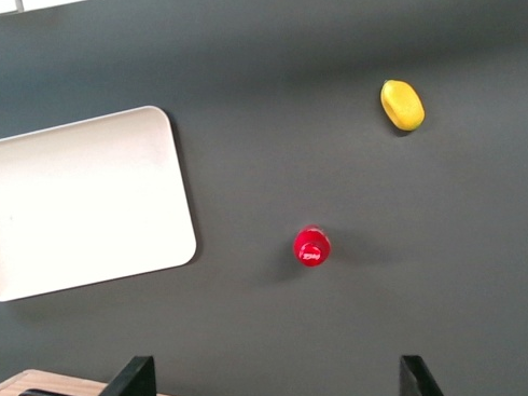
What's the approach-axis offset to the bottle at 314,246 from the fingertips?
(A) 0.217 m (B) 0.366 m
B
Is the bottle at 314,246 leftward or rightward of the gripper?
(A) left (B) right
B
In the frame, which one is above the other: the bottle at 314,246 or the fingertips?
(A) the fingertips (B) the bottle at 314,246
B
